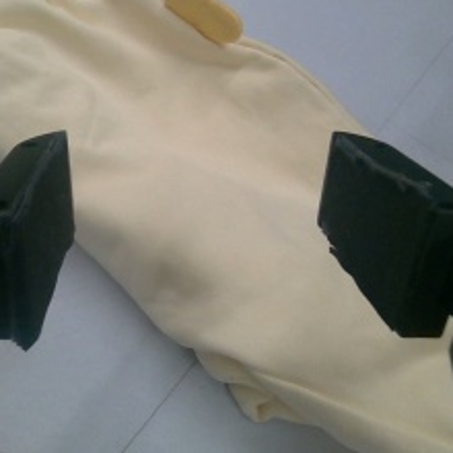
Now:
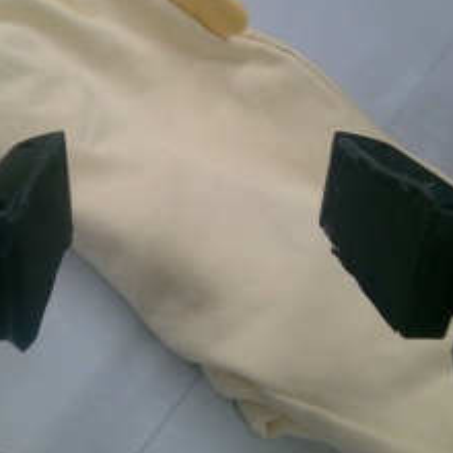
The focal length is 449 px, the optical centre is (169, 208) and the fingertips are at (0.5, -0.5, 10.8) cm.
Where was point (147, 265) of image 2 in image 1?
[146, 257]
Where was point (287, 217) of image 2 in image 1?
[282, 215]
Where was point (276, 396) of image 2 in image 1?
[267, 378]
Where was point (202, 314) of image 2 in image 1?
[197, 301]
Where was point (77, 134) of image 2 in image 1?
[79, 135]
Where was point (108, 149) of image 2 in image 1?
[109, 148]
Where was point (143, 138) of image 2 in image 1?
[142, 139]
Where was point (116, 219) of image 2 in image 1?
[117, 213]
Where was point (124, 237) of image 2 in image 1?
[124, 230]
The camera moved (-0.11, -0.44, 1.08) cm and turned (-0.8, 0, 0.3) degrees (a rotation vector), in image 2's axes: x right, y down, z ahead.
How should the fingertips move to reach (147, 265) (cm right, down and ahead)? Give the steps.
In image 1: (146, 257)
Lens distortion: small
Corrected for the turn = (146, 257) rotated by (0.8, 0, -0.3) degrees = (146, 251)
Disparity in y = 251 - 265 = -14 px
Pixels from centre = 251 - 208 = 43 px
Depth = (focal length × move down - pixels from centre × move ahead) / disparity = (449 × (-0.44) - 43 × 1.08) / (-14) = (-197.56 - 46.44) / (-14) = -244 / (-14) = 17.4 cm
Right of the camera = (x - centre x) × depth / focal length = (147 - 169) × 17.4 / 449 = -0.9 cm
Down from the camera = (y - centre y) × depth / focal length = (265 - 208) × 17.4 / 449 = 2.2 cm
Offset = (right, down, depth) - fingertips = (-0.9, 2.2, 17.4) - (0.5, -0.5, 10.8) = (-1.4, 2.7, 6.6) cm
Is that point where the fingertips would close? no
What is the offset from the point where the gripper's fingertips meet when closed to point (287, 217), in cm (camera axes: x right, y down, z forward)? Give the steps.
In image 1: (282, 215)
Lens distortion: small
Corrected for the turn = (282, 215) rotated by (0.8, 0, -0.3) degrees = (282, 208)
Disparity in y = 208 - 217 = -9 px, too small to triangulate
Depth ≈ 19.4 cm
Right of the camera = (x - centre x) × depth / focal length = (287 - 169) × 19.4 / 449 = 5.1 cm
Down from the camera = (y - centre y) × depth / focal length = (217 - 208) × 19.4 / 449 = 0.4 cm
Offset = (right, down, depth) - fingertips = (5.1, 0.4, 19.4) - (0.5, -0.5, 10.8) = (4.6, 0.9, 8.6) cm
Is that point where the fingertips would close? no
